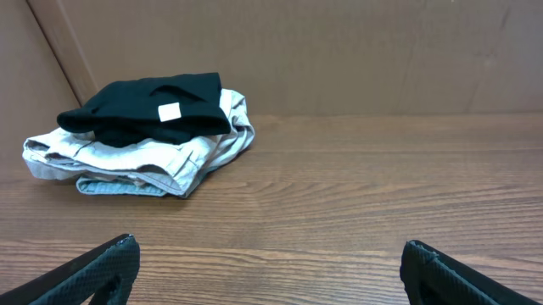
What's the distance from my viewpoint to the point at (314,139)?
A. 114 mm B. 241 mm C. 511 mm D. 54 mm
C.

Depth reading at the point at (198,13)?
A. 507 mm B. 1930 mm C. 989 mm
A.

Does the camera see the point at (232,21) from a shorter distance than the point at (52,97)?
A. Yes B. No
A.

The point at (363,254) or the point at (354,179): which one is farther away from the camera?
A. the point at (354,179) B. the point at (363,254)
A.

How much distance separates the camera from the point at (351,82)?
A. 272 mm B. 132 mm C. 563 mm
C.

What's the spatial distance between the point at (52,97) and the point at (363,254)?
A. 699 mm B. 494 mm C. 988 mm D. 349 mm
A.

